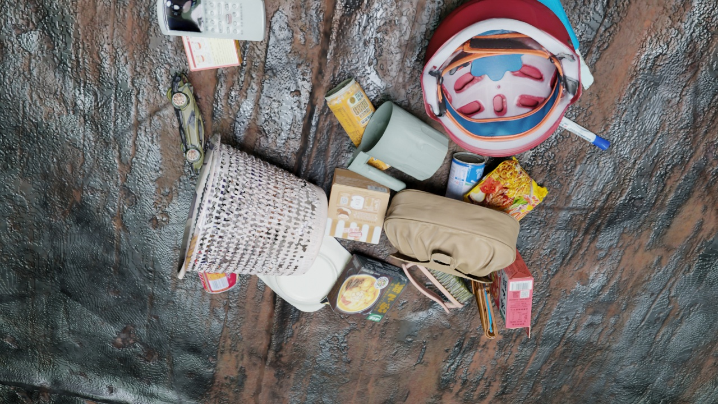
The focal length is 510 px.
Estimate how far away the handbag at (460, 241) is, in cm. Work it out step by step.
Opposite edges: (384, 219), (516, 253)
True size: about 21.4 cm
Size in pixels = sqrt((516 - 384)^2 + (253 - 219)^2) = 136 px
Distance from the camera = focal length * true size / size in pixels = 510 * 21.4 / 136 = 80.2 cm
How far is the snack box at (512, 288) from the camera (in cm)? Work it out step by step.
Opposite edges: (517, 250), (512, 328)
True size: about 13.9 cm
Size in pixels = sqrt((517 - 512)^2 + (328 - 250)^2) = 78 px
Distance from the camera = focal length * true size / size in pixels = 510 * 13.9 / 78 = 90.9 cm
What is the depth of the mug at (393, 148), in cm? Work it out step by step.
Opposite edges: (365, 128), (441, 166)
True size: about 12.6 cm
Size in pixels = sqrt((441 - 365)^2 + (166 - 128)^2) = 85 px
Distance from the camera = focal length * true size / size in pixels = 510 * 12.6 / 85 = 75.6 cm
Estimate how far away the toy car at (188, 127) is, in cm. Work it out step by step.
Opposite edges: (174, 74), (201, 166)
True size: about 15.1 cm
Size in pixels = sqrt((201 - 174)^2 + (166 - 74)^2) = 96 px
Distance from the camera = focal length * true size / size in pixels = 510 * 15.1 / 96 = 80.2 cm
